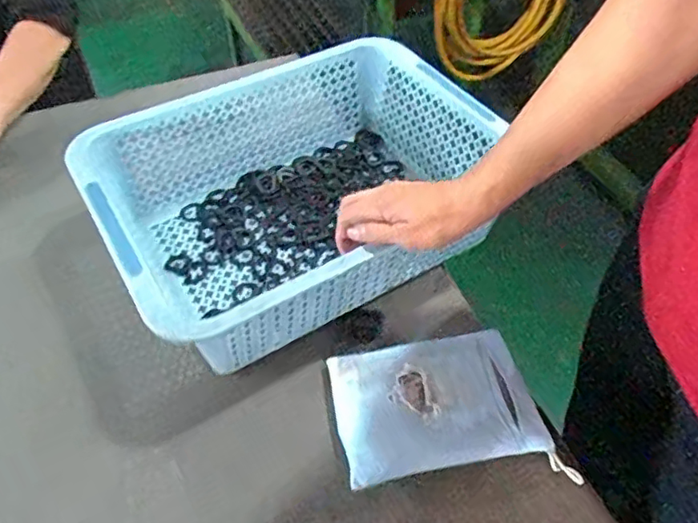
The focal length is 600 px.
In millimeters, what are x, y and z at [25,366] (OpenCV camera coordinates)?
(-300, 97, 551)

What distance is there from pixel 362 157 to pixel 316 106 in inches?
3.31

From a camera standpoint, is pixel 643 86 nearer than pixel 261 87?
Yes

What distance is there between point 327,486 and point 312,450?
3.2cm

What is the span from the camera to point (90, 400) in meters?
0.535

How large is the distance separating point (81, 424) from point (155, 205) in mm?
253

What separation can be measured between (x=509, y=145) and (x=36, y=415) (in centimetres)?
46.0

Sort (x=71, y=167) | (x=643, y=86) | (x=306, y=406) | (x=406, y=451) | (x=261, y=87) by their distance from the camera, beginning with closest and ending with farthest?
(x=643, y=86) < (x=406, y=451) < (x=306, y=406) < (x=71, y=167) < (x=261, y=87)

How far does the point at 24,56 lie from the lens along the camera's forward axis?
797mm

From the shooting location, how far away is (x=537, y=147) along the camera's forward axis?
434 mm

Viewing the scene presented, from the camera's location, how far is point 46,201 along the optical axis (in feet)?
2.422

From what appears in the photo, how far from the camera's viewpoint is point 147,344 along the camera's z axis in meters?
0.575

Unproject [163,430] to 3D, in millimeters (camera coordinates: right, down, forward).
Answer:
(-159, 145, 513)

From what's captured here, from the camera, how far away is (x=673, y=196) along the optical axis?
16.57 inches

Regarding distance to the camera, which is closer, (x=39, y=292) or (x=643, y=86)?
(x=643, y=86)

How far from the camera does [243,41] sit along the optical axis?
2.031 metres

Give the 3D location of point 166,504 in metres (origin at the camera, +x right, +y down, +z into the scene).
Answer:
(-0.147, 0.195, 0.484)

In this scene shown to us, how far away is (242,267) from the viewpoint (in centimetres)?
62.9

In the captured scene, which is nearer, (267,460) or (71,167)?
(267,460)

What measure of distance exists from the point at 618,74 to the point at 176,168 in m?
0.459

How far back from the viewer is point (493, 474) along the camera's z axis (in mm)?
490

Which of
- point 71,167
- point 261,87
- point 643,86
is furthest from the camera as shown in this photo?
point 261,87

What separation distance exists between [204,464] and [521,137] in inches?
14.30
